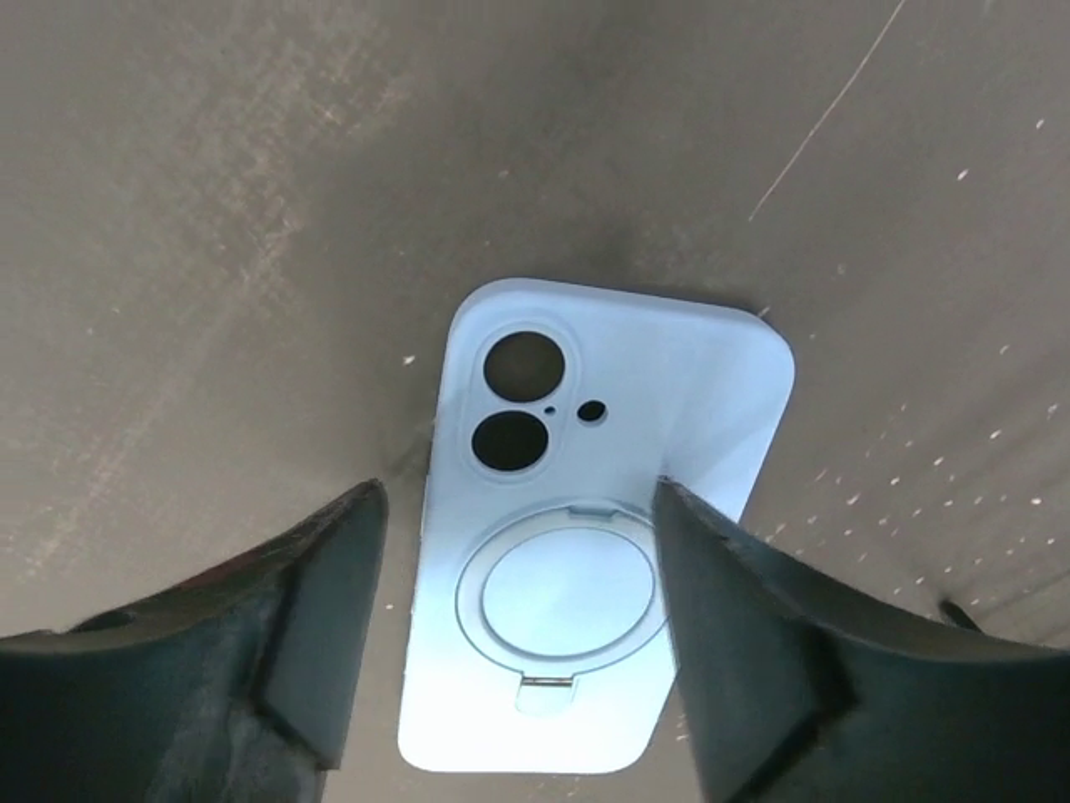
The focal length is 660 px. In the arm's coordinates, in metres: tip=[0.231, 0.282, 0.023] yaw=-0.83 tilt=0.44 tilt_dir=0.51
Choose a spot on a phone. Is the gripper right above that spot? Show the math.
Phone: pixel (580, 393)
Going straight down, the gripper lands at: (518, 495)
Error right in the image ≈ 0.014 m
Error up in the image ≈ 0.025 m
Image right, in the arm's axes = (cos(yaw), sin(yaw)) = (cos(-0.83), sin(-0.83)) = (0.675, -0.738)
Image up, in the arm's axes = (-sin(yaw), cos(yaw)) = (0.738, 0.675)
Move = error right · image right + error up · image up = 0.014 · (0.675, -0.738) + 0.025 · (0.738, 0.675) = (0.028, 0.007) m
Goal = tip + move = (0.231, 0.282) + (0.028, 0.007) = (0.259, 0.289) m
Length of the move = √(0.028² + 0.007²) = 0.029 m
Lined up (within 0.02 m)? 0.029 ≥ 0.02, so no
